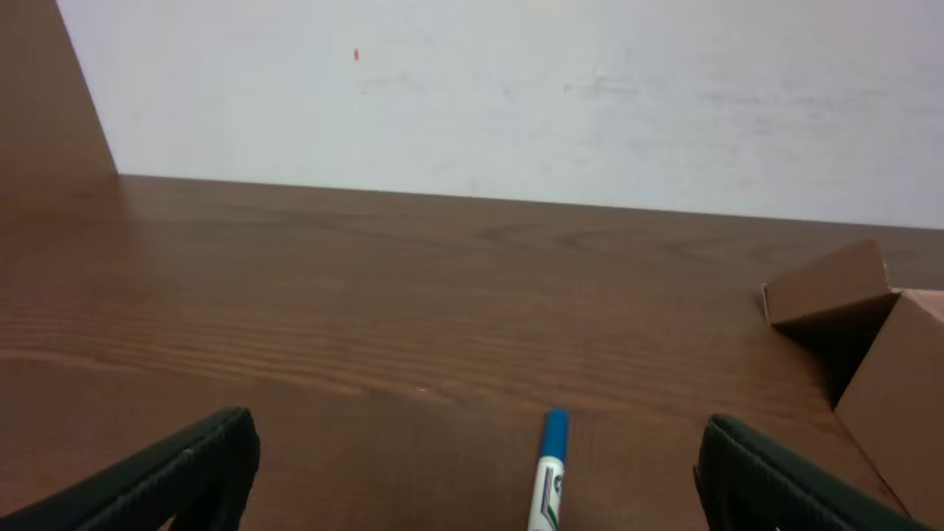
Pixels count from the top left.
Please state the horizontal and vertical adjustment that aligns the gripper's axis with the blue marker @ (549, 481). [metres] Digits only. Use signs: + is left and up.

(-0.041, -0.146)

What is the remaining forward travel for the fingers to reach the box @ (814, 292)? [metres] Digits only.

0.236

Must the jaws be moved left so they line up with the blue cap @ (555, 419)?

no

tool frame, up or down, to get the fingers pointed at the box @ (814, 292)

down

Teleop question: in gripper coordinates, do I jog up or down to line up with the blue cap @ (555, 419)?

down

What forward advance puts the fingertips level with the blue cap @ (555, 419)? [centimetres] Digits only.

16.1

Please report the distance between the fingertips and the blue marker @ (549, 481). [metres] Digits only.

0.188

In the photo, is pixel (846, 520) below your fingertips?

yes

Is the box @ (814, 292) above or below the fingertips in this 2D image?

above

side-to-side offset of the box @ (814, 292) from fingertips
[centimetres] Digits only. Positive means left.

-25.1

